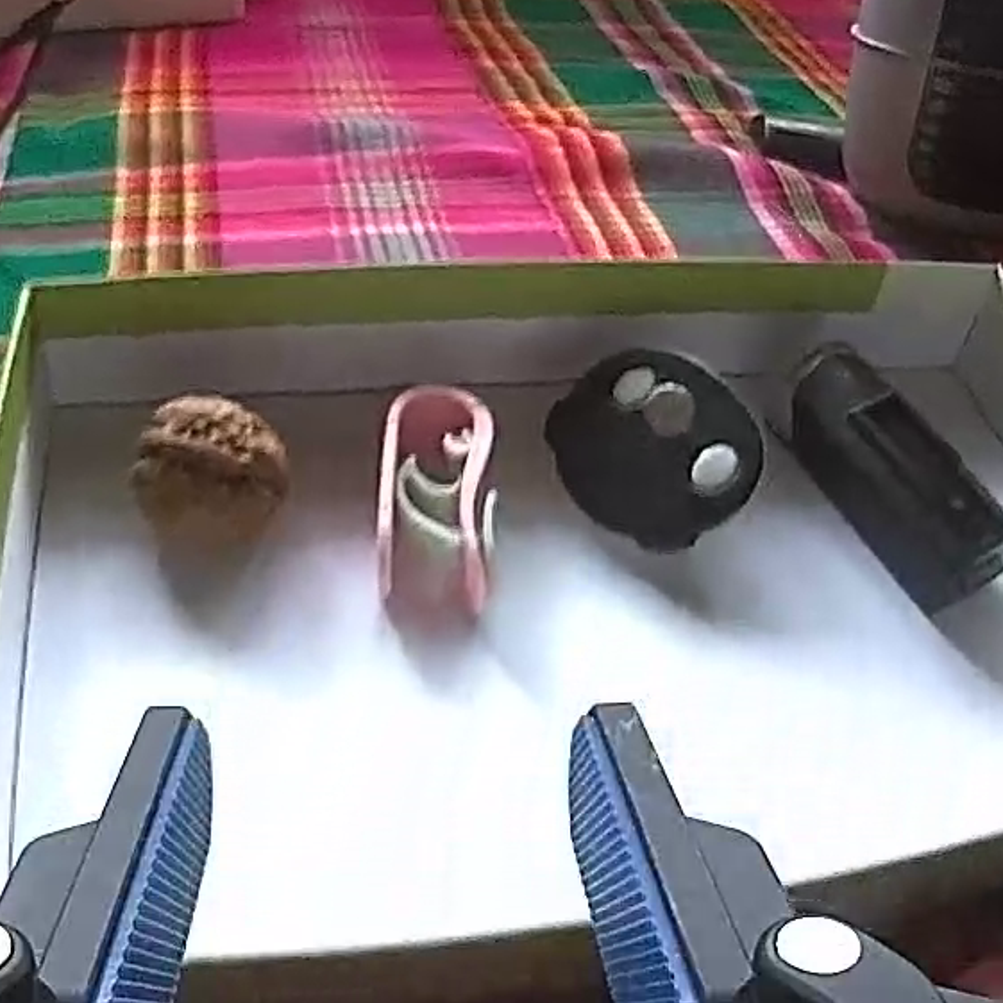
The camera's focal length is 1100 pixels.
Q: Would it be false to say the walnut at pixel [213, 462] is to the left of the pink clip at pixel [442, 438] from the camera's view?
Options: no | yes
A: no
Q: If the image were flipped vertically, which would be further left, the pink clip at pixel [442, 438] or the walnut at pixel [213, 462]?
Options: the walnut | the pink clip
A: the walnut
